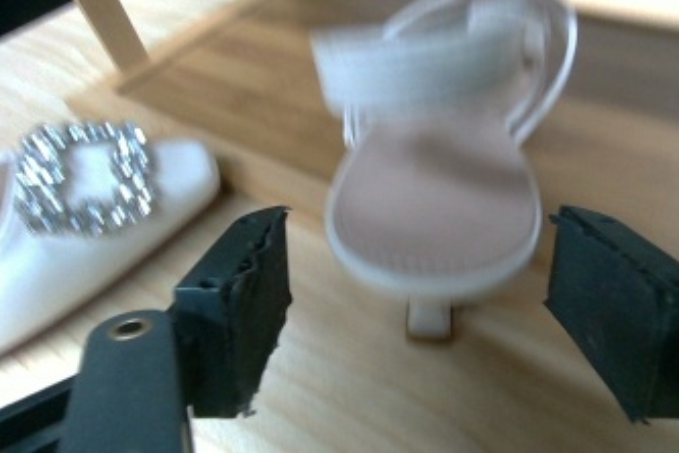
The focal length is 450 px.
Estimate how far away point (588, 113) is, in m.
0.212
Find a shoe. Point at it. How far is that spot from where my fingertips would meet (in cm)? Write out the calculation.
Where the fingertips would meet: pixel (417, 233), depth ≈ 11.2 cm
Shoe: pixel (66, 209), depth ≈ 15.1 cm
Ahead = object depth − fingertip depth = 15.1 − 11.2 = 3.9 cm
Right of the fingertips ≈ -11.8 cm
Down from the fingertips ≈ -0.6 cm
Straight-line distance = √(ahead² + right² + down²) = √(3.9² + (-11.8)² + (-0.6)²) = 12.4 cm
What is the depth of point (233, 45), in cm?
28.7
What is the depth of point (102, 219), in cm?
15.5
